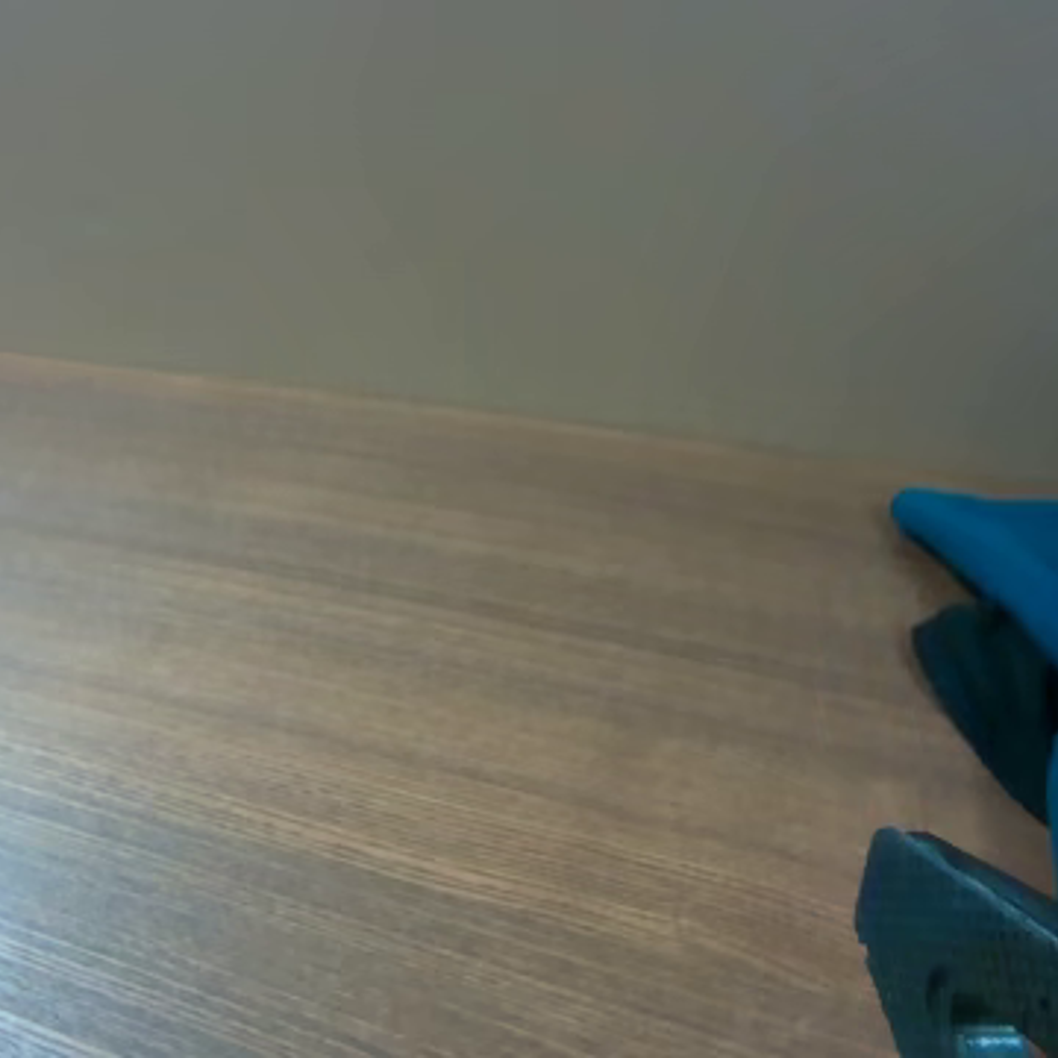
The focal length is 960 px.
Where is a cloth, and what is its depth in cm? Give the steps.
Position in the image: (1012, 703)
Endpoints: (965, 737), (1051, 666)
Size in pixels = sqrt((1051 - 965)^2 + (737 - 666)^2) = 112 px
Real size ≈ 4.4 cm
Distance = focal length * real size / size in pixels = 960 * 4.4 / 112 = 37.7 cm
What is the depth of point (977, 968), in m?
0.077
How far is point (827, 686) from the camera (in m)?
0.404
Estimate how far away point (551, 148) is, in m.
0.550
